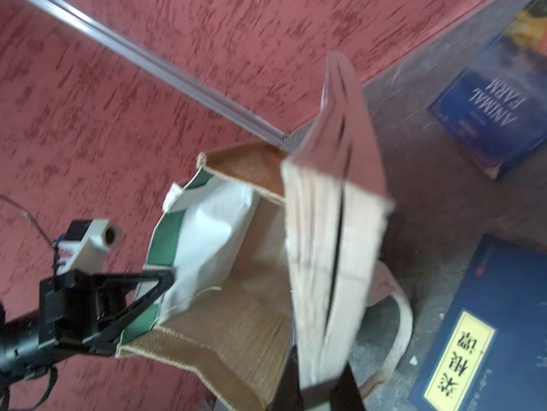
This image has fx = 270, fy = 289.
### What would the yellow label at (459, 361) measure tip to tip in centimeters? Just the number.
9.5

### How far is the yellow label at (459, 361) from me, looking through this camera in centimeters? Just the number.
27.5

